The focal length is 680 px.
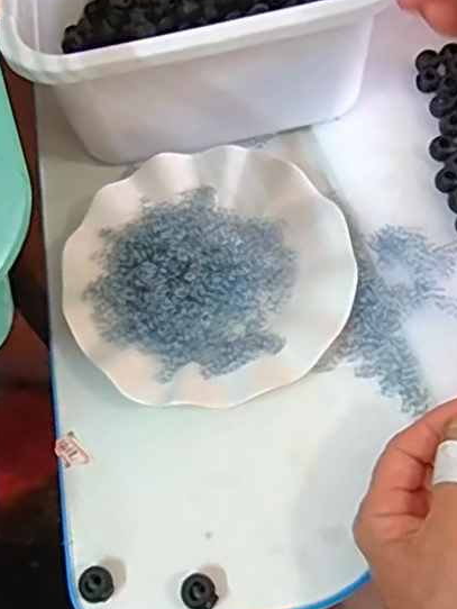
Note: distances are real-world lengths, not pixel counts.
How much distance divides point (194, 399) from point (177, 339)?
4.3 centimetres

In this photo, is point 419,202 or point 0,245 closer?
point 0,245

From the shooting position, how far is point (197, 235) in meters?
0.45

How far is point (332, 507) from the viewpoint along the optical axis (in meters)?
0.38

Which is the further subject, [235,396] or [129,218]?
[129,218]

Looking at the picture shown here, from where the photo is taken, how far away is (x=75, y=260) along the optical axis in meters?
0.44

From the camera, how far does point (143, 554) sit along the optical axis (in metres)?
0.38

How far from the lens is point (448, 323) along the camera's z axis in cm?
42.1

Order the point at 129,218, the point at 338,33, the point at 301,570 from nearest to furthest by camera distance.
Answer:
the point at 301,570, the point at 338,33, the point at 129,218

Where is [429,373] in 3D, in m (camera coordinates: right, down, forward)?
(0.122, 0.042, 0.414)

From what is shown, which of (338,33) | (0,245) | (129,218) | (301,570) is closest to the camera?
(0,245)

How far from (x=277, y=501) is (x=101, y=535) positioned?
10.1cm

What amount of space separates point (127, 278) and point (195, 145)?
0.386ft

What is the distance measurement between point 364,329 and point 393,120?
0.577ft

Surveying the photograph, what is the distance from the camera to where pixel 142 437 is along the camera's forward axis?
41.0 cm

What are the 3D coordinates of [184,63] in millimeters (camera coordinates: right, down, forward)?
(-27, -147, 408)

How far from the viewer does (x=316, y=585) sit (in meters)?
0.37

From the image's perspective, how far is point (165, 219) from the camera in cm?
45.0

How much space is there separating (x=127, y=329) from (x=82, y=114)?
6.01 inches

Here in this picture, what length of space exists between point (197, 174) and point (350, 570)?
10.81 inches

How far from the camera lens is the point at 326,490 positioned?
386 mm

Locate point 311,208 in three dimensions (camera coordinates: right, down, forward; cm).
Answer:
(5.6, -6.5, 45.4)
